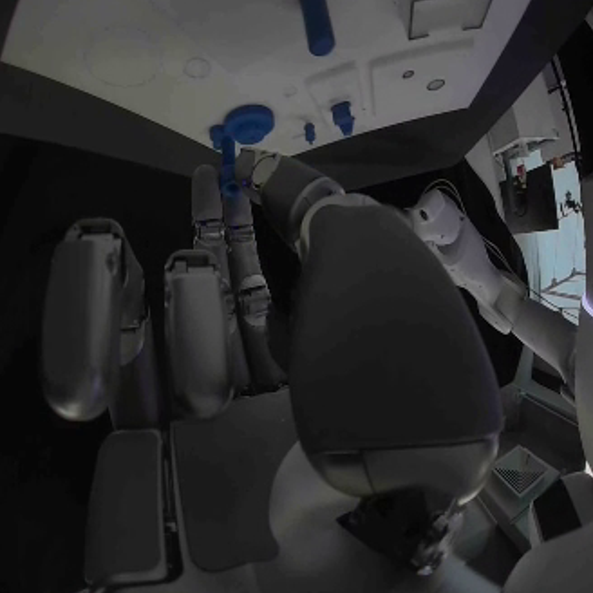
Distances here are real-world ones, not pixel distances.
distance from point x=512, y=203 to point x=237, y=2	2059 millimeters
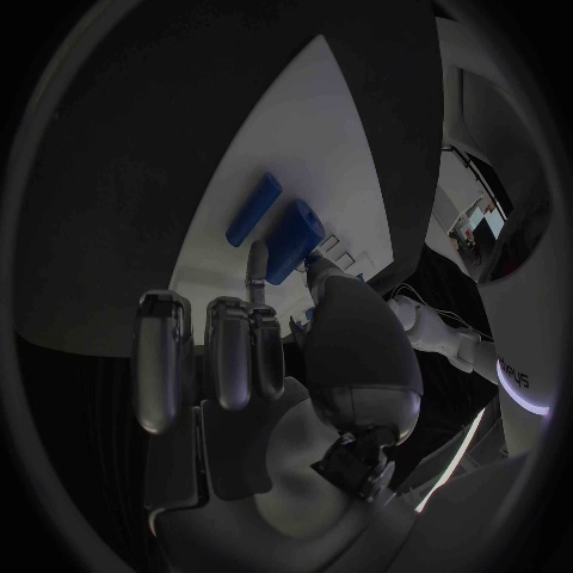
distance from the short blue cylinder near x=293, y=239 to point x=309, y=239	12 millimeters
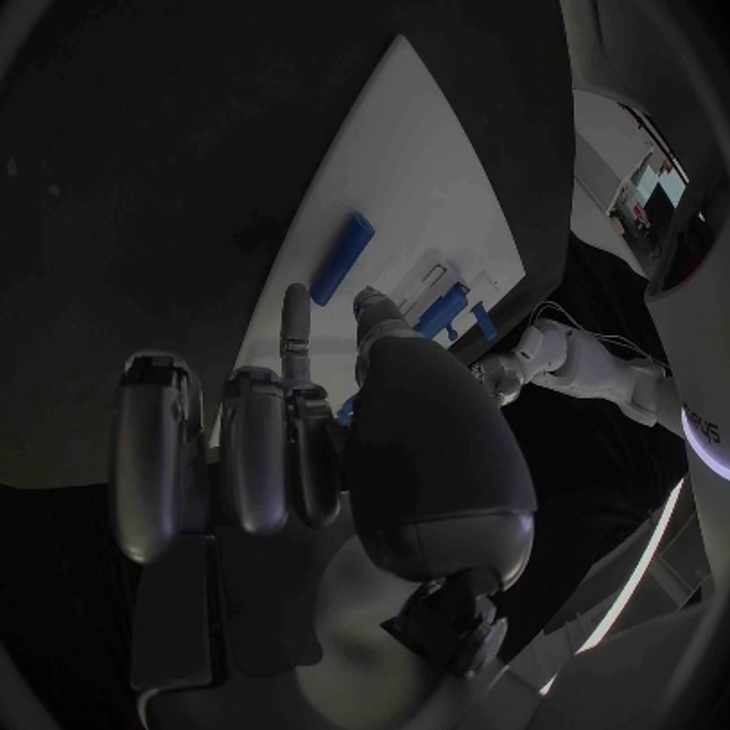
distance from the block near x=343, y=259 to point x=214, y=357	119 millimeters
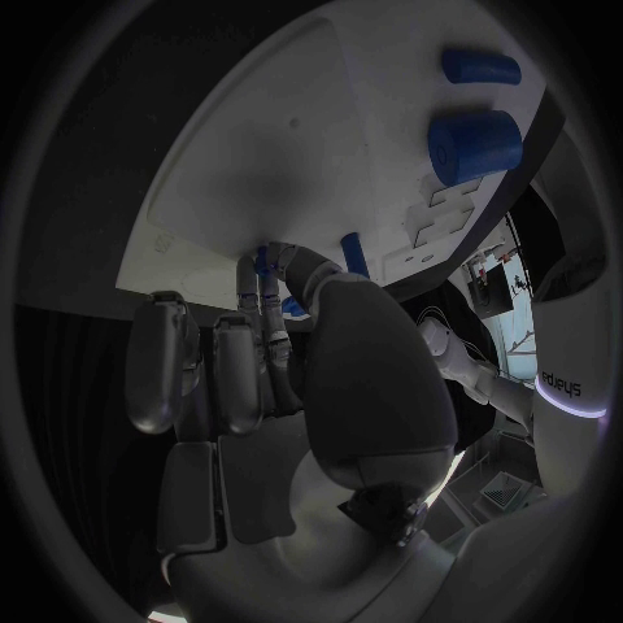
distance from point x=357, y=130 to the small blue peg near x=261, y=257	89 millimeters
